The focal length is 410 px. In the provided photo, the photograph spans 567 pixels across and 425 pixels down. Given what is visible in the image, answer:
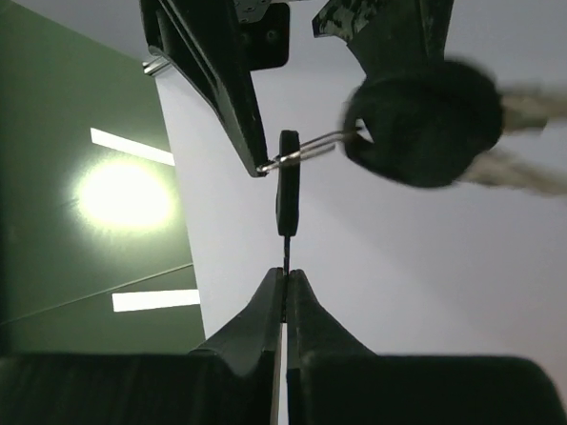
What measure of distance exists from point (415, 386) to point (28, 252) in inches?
74.77

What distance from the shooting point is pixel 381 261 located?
2.268 ft

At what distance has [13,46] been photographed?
5.750ft

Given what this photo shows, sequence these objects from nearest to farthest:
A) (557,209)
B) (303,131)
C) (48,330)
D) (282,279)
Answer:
1. (282,279)
2. (557,209)
3. (303,131)
4. (48,330)

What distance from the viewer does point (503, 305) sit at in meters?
0.60

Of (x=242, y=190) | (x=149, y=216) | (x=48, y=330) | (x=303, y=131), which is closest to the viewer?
(x=303, y=131)

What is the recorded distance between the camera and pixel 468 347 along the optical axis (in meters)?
0.62

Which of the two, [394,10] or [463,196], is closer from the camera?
[394,10]

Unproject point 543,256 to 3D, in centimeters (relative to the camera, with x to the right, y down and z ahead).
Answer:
(38.1, 6.5, 58.6)

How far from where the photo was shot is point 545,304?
579 mm

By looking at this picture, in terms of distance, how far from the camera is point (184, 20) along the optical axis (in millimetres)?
121

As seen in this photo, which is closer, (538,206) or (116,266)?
(538,206)

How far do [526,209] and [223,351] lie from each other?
64.6cm

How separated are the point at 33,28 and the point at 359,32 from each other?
1.97 m

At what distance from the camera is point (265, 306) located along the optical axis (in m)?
0.10

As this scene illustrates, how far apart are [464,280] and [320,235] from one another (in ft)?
0.83

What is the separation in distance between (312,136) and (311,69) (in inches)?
4.86

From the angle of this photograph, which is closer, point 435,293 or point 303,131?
point 435,293

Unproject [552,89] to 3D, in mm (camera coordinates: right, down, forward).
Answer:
(402, -185, 602)

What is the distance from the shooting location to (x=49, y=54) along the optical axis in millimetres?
1635

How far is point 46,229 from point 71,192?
0.20m

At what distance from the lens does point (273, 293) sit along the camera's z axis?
0.379ft

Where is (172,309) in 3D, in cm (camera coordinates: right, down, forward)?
(-34.9, 30.4, 128.5)
